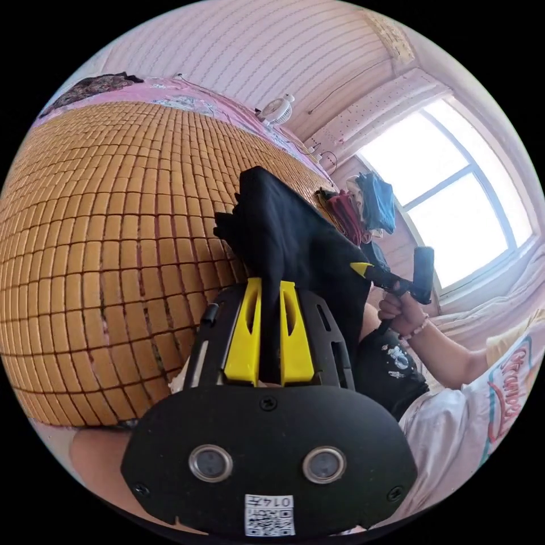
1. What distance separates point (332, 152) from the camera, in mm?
about 1531 mm
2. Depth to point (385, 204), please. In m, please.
about 0.650 m
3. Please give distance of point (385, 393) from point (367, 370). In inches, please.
about 3.1 in
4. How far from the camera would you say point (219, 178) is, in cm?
about 31.6 cm
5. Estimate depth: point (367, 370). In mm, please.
about 328 mm
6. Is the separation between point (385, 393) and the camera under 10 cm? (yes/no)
no
